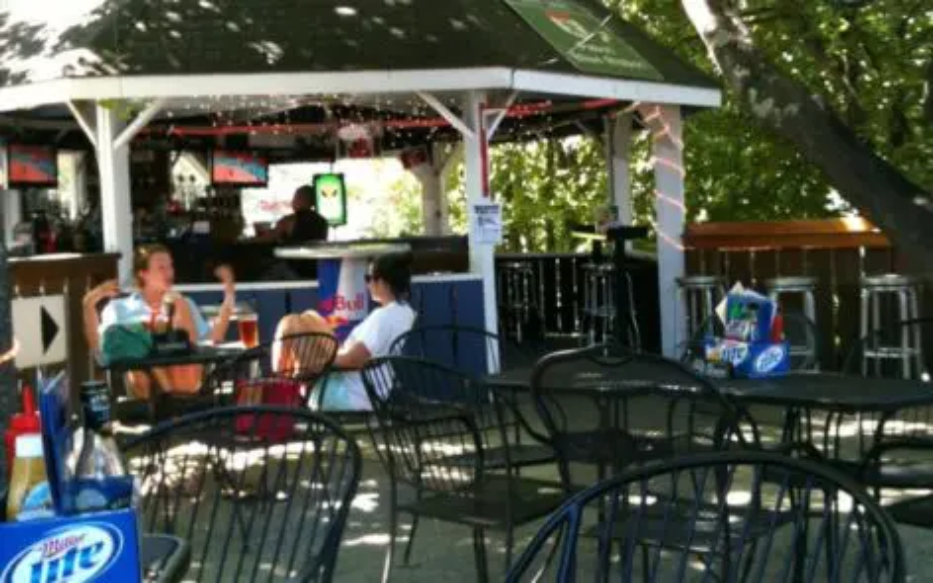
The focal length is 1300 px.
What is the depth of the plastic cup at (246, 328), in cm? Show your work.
Edge pixels: (247, 312), (249, 348)
Actual size ≈ 18.5 cm
Size in pixels = √((249 - 247)² + (348 - 312)²) = 36 px
Depth = focal length × actual size / size in pixels = 1300 × 18.5 / 36 = 668.1 cm
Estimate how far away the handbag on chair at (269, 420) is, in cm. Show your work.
Edge pixels: (237, 403), (301, 403)
Actual size ≈ 29.4 cm
Size in pixels = 301 - 237 = 64 px
Depth = focal length × actual size / size in pixels = 1300 × 29.4 / 64 = 597.2 cm
